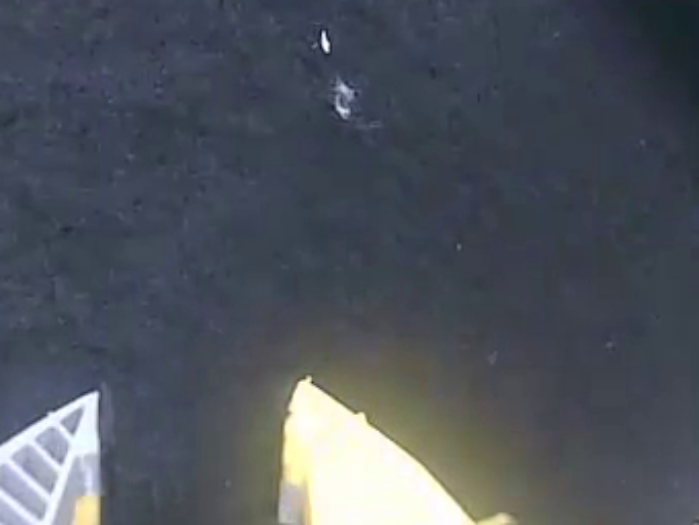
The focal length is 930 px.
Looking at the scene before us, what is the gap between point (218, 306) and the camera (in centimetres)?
19.8

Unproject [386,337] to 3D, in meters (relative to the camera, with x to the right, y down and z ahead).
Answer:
(0.008, 0.017, 0.218)

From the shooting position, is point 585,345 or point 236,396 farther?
point 585,345

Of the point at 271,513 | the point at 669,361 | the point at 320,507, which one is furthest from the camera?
the point at 669,361

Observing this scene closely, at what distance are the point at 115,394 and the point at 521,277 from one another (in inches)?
4.50

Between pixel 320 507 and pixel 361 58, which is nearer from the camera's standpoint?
pixel 320 507

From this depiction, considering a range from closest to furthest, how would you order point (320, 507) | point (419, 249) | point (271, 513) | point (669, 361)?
1. point (320, 507)
2. point (271, 513)
3. point (419, 249)
4. point (669, 361)

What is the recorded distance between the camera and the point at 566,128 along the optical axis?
27.6 centimetres

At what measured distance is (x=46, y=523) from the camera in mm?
101

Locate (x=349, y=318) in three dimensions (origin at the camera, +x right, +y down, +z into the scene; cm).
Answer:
(0.0, 1.3, 21.4)

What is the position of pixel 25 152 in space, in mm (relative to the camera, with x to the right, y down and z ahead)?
(-66, -23, 186)

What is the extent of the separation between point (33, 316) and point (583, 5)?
0.652ft

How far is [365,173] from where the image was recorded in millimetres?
232

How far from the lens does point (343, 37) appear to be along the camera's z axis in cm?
24.3

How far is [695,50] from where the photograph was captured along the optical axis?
32.0 centimetres

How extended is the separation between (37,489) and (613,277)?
0.630 ft

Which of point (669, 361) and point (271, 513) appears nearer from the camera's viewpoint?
point (271, 513)

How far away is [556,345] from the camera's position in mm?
246

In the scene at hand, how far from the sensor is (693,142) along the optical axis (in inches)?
11.94

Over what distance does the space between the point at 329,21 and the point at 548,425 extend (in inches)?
4.49

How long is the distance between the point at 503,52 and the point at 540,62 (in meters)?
0.01

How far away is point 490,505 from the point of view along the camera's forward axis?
0.714 feet

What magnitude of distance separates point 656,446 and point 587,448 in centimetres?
2.4
